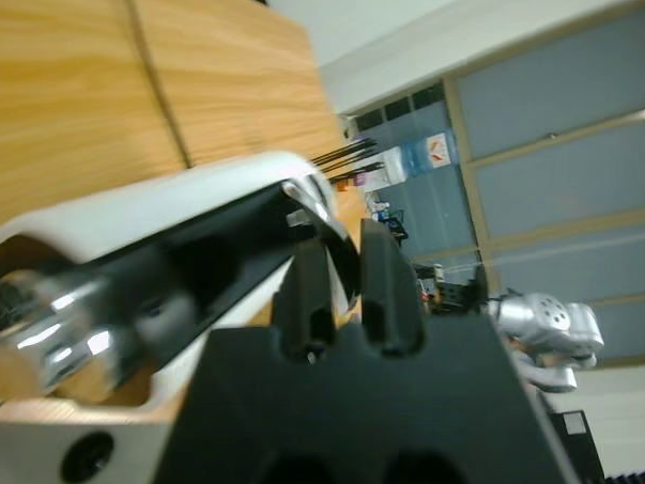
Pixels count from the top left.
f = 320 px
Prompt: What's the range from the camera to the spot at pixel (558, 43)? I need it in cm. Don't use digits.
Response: two hundred seven centimetres

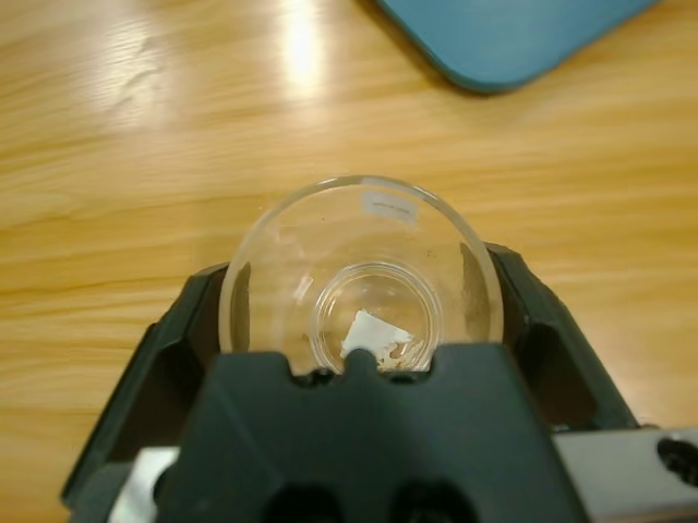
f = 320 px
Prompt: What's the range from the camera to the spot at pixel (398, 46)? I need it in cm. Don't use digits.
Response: nineteen centimetres

